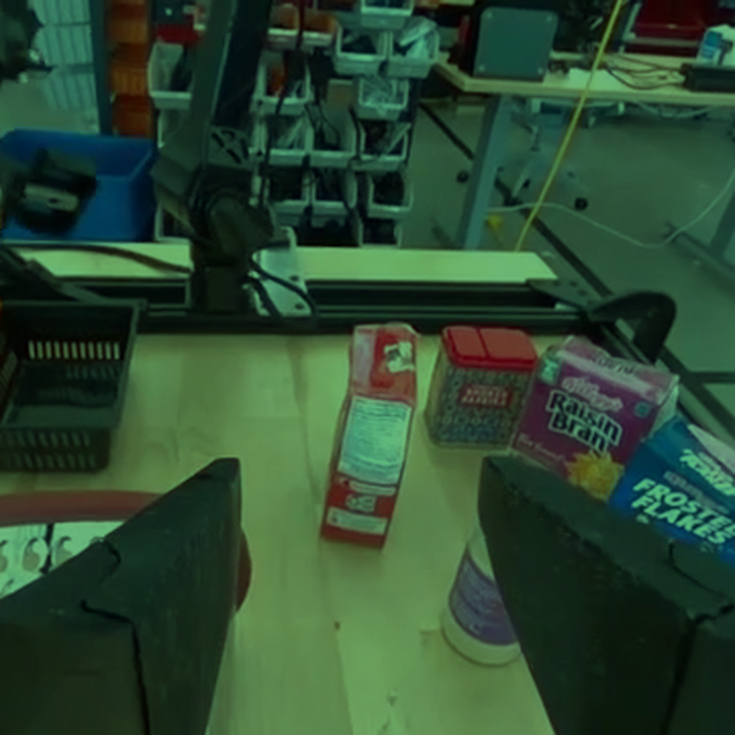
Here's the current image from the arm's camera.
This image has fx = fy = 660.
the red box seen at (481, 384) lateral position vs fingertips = 13 centimetres right
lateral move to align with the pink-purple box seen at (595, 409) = 17 centimetres right
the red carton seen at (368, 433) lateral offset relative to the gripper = 3 centimetres right
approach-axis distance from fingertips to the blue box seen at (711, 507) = 19 centimetres
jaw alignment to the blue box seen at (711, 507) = 20 centimetres right / 12 centimetres down
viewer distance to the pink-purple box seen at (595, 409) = 40 centimetres
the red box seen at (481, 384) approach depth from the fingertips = 36 centimetres
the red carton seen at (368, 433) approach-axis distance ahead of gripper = 24 centimetres
